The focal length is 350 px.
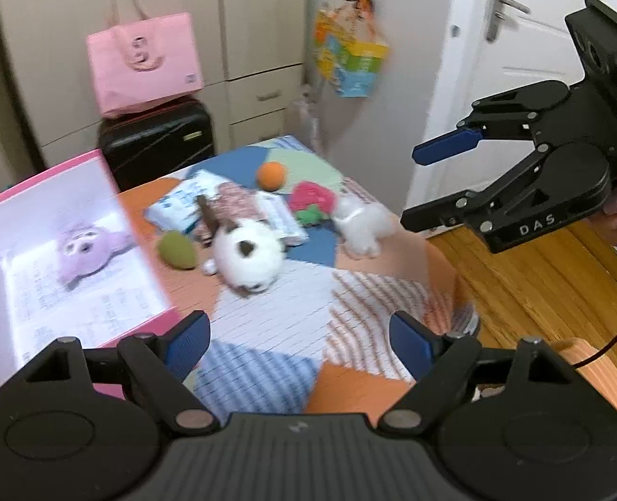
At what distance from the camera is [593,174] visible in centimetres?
12.7

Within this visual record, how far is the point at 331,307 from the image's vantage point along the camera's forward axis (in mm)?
380

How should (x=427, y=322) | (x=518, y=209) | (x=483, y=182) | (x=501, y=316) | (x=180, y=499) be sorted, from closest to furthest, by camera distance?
(x=180, y=499) → (x=518, y=209) → (x=427, y=322) → (x=501, y=316) → (x=483, y=182)

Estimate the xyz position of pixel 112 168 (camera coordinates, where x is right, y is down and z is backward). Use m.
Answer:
(-0.555, -0.227, -0.875)

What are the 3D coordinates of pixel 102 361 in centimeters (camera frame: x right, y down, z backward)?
(-5.5, 3.0, -8.0)

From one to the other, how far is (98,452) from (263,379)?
0.287 m

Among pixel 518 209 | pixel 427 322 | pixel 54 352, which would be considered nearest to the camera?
pixel 54 352

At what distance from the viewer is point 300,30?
116.8 centimetres

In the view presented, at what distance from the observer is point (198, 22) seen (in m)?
0.922

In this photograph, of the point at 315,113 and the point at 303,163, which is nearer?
the point at 303,163

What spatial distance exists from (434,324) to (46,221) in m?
0.510

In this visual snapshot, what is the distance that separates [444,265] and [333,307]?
162 mm

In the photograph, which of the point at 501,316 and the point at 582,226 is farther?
the point at 582,226

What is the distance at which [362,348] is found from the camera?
347 mm

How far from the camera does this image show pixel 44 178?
0.349m

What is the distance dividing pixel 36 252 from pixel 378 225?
18.33 inches

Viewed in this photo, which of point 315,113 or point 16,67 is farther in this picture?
point 315,113

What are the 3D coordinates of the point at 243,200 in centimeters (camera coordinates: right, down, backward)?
(-7.6, -5.8, -40.8)

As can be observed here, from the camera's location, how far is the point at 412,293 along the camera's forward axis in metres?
0.398

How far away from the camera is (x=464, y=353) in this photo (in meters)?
0.087

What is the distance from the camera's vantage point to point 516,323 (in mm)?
1117

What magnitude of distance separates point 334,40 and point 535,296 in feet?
3.912

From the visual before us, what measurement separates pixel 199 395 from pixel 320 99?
4.153ft
